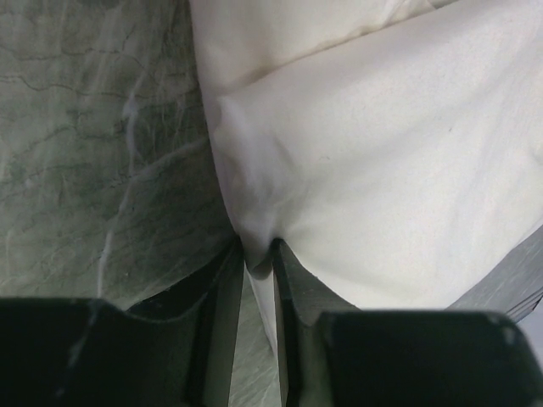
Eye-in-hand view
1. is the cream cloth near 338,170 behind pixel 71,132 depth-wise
Yep
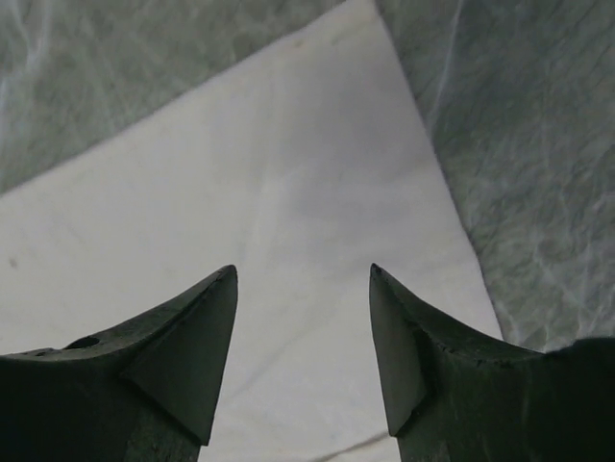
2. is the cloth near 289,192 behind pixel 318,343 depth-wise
Nope
